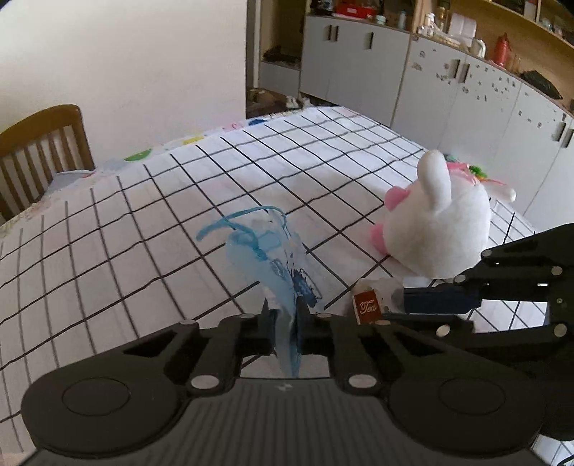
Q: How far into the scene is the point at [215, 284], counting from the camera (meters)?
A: 0.194
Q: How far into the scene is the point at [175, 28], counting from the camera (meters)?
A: 0.683
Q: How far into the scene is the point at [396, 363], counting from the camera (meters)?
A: 0.065
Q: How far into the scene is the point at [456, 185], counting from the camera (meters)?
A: 0.162
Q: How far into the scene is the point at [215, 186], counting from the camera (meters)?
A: 0.273
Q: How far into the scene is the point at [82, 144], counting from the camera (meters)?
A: 0.591
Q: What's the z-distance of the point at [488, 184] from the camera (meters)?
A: 0.179
